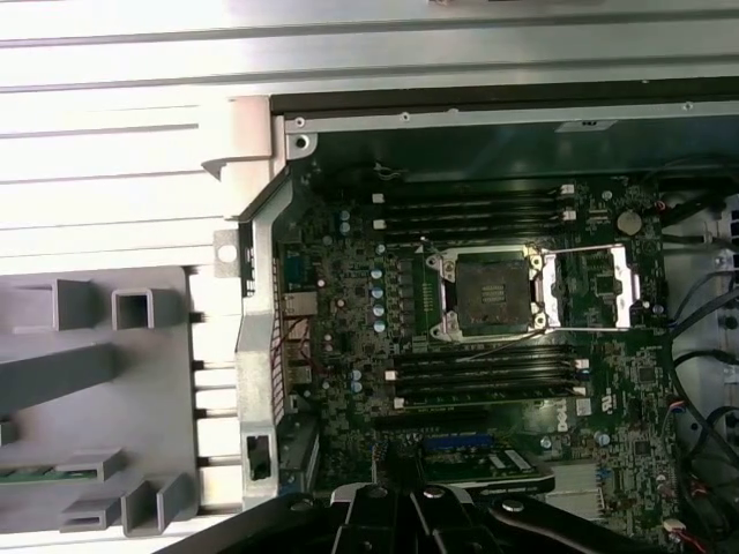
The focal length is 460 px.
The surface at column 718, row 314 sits 37.4 cm from the camera.
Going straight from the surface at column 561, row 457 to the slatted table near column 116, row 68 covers 48.6 cm.
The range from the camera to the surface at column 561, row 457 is 36.1 cm.
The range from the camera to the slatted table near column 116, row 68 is 38.1 cm.
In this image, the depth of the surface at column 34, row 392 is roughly 27.6 cm.
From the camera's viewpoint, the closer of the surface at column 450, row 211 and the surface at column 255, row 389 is the surface at column 255, row 389.
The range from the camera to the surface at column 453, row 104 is 21.5 cm.
